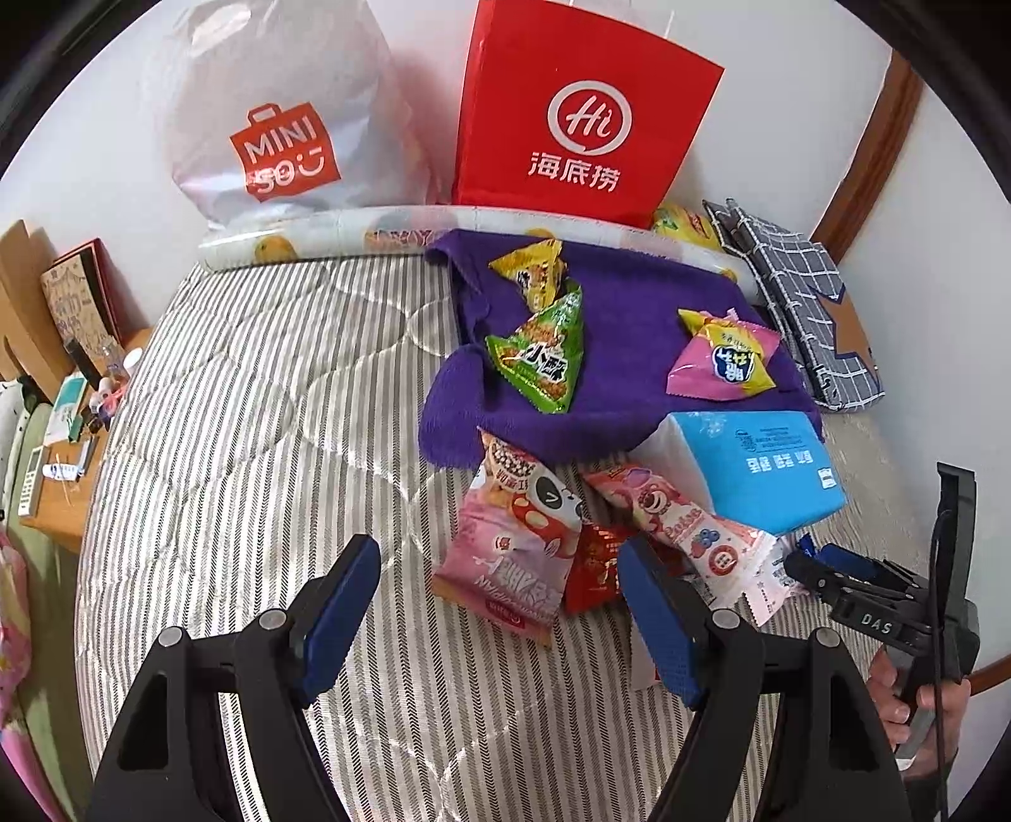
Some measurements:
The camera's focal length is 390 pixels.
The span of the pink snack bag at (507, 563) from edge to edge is 5.6 cm.
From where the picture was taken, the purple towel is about 35.4 cm away.
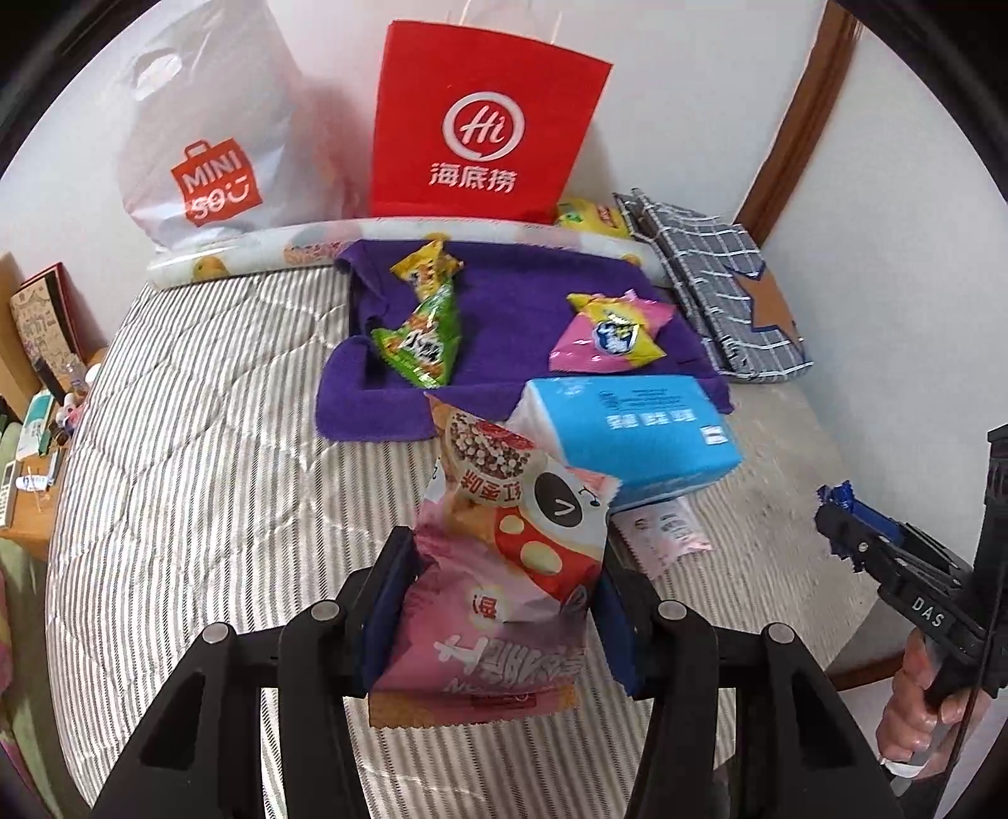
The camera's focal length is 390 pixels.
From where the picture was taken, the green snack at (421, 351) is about 27.1 cm away.
